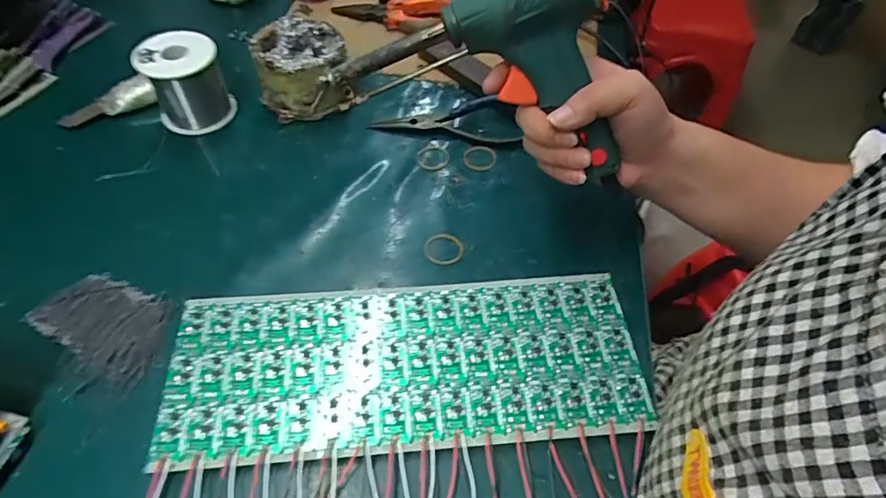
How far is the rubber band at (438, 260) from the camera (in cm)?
40.2
